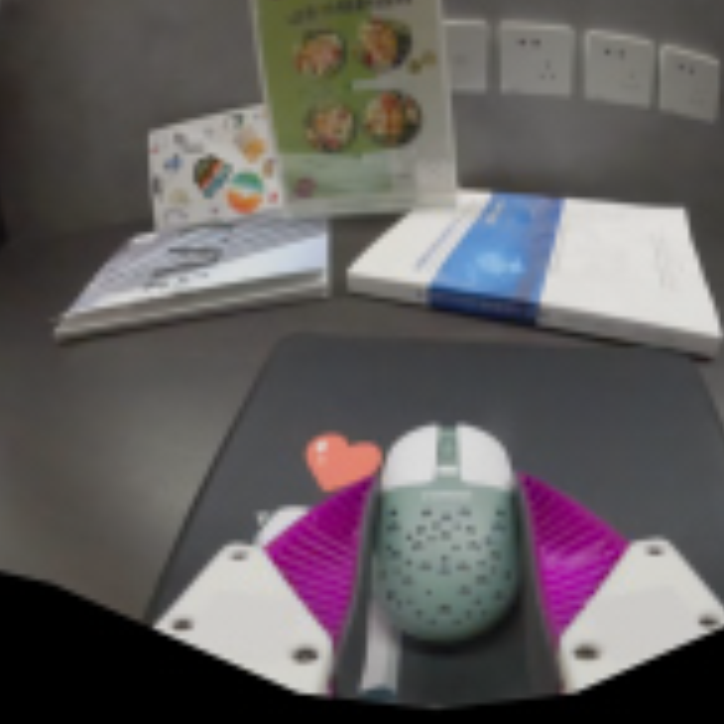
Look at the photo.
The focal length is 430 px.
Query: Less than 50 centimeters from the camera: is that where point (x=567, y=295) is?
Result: Yep
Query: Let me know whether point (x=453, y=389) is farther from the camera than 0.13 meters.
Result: Yep
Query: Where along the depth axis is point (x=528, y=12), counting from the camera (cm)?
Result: Approximately 34.3 centimeters
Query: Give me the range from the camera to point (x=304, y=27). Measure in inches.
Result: Approximately 14.0 inches
